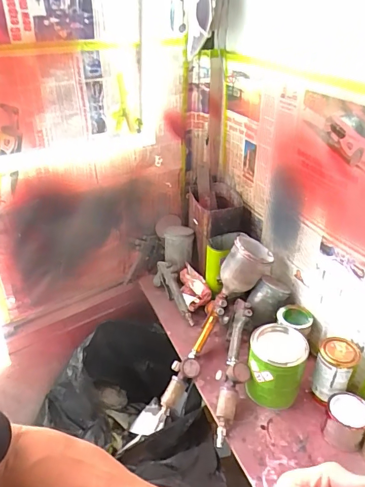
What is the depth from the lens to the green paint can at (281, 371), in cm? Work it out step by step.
Edge pixels: (276, 323), (276, 410)
True size across the line of sight: about 17.5 cm
Size in the image = 410 - 323 = 87 px
Focal length: about 390 px
Distance = focal length * true size / size in the image = 390 * 17.5 / 87 = 78.4 cm
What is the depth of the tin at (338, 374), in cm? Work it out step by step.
Edge pixels: (346, 339), (318, 400)
True size across the line of sight: about 13.1 cm
Size in the image = sqrt((346 - 318)^2 + (400 - 339)^2) = 67 px
Distance = focal length * true size / size in the image = 390 * 13.1 / 67 = 76.3 cm
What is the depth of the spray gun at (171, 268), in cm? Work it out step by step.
Edge pixels: (191, 228), (191, 325)
True size across the line of sight: about 26.2 cm
Size in the image = 325 - 228 = 97 px
Distance = focal length * true size / size in the image = 390 * 26.2 / 97 = 105.3 cm
